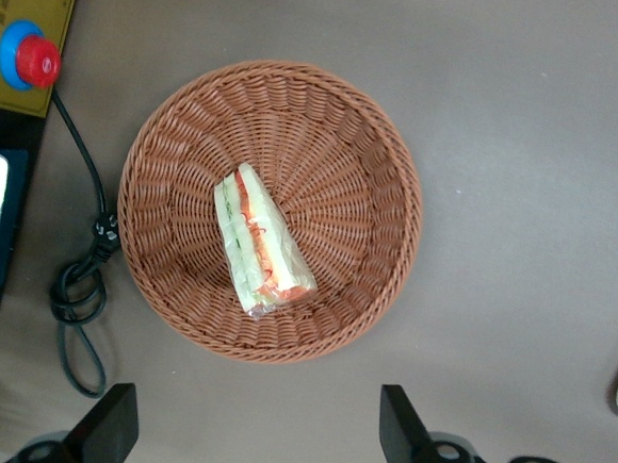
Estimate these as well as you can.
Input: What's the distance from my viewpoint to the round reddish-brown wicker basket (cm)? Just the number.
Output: 41.1
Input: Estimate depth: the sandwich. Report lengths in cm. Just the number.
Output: 35.8
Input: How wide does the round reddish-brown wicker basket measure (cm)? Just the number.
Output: 29.1
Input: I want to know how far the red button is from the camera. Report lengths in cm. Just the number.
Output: 34.9
